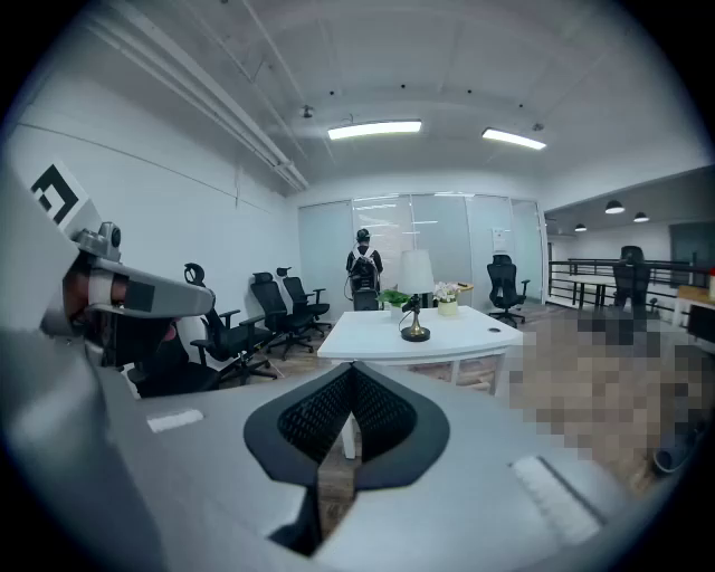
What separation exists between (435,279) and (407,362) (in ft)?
8.304

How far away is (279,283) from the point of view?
267.3cm

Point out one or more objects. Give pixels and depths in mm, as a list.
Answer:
- lamp [416, 280]: 598 mm

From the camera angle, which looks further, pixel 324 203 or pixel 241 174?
pixel 324 203

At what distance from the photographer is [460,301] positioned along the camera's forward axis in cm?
274.3

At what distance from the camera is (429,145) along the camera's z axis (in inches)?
100.53

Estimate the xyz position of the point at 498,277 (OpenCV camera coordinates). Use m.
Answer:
(2.130, -0.078, 2.089)

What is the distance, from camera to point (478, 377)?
1218mm

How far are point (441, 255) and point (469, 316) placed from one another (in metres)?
2.196

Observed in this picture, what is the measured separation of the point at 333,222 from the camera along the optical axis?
2.959 meters

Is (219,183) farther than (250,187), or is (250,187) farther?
(250,187)

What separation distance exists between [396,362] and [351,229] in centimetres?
266.1

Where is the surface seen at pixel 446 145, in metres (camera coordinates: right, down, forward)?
(1.734, -2.652, 2.498)

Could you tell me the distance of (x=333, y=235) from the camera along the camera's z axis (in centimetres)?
297.6

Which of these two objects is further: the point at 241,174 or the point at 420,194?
the point at 420,194

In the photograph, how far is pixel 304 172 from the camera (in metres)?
2.919

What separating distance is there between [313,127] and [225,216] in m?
2.041

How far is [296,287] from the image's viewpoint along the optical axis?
273.4cm
